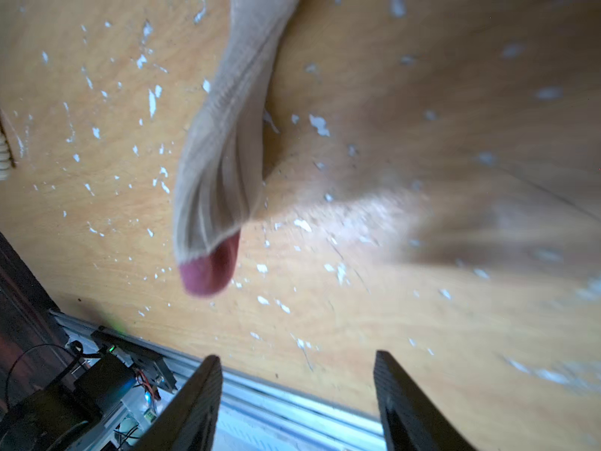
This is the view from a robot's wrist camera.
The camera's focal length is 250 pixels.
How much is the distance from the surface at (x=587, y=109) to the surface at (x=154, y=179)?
208 mm

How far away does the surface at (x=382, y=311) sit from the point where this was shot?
139 mm

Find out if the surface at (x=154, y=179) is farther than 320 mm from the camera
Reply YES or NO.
NO

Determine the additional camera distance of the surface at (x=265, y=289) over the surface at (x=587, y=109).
99 mm

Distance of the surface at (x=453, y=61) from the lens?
81 mm

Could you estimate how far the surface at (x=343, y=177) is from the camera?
113 mm

